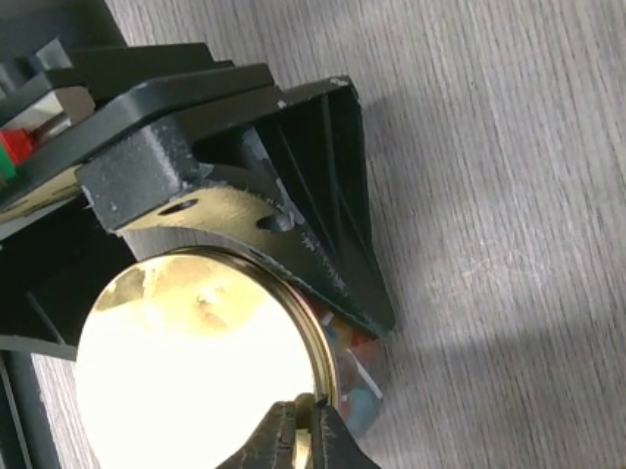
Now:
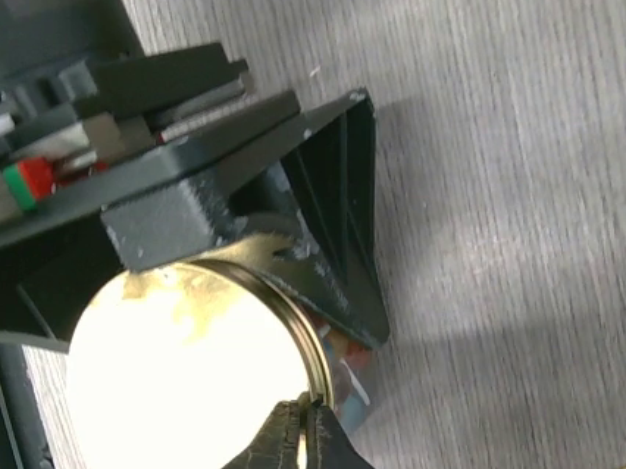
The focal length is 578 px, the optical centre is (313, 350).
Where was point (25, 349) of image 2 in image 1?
[38, 369]
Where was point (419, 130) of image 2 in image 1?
[403, 140]
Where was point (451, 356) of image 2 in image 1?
[446, 362]
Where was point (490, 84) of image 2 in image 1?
[468, 92]
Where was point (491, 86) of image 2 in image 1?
[469, 93]
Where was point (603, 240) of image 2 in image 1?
[588, 236]
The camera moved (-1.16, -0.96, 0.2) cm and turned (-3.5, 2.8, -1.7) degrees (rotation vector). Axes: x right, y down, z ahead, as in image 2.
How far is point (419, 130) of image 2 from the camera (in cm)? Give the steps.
In image 1: (403, 140)
Lens distortion: small
Without the rotation = (403, 140) rotated by (3.5, -2.8, 1.7) degrees = (383, 103)
Disparity in x = 383 - 419 = -36 px
Pixels from centre = 383 - 313 = 70 px
Depth = (focal length · move right - pixels from centre · move ahead) / disparity = (578 · (-1.16) - 70 · 0.2) / (-36) = (-670.48 - 14) / (-36) = -684.48 / (-36) = 19.0 cm
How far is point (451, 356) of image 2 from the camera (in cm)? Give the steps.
In image 1: (446, 362)
Lens distortion: small
Without the rotation = (446, 362) rotated by (3.5, -2.8, 1.7) degrees = (417, 330)
Disparity in x = 417 - 451 = -34 px
Pixels from centre = 417 - 313 = 104 px
Depth = (focal length · move right - pixels from centre · move ahead) / disparity = (578 · (-1.16) - 104 · 0.2) / (-34) = (-670.48 - 20.8) / (-34) = -691.28 / (-34) = 20.3 cm
